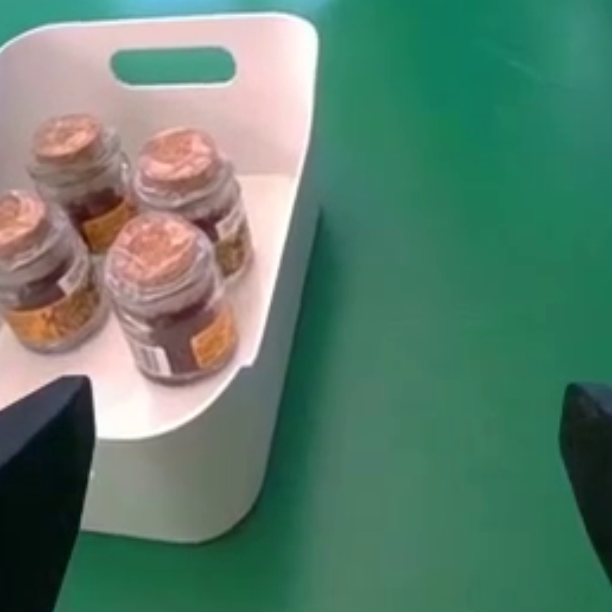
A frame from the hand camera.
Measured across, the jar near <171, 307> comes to 3.7 cm.
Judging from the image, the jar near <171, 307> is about 6.3 cm long.
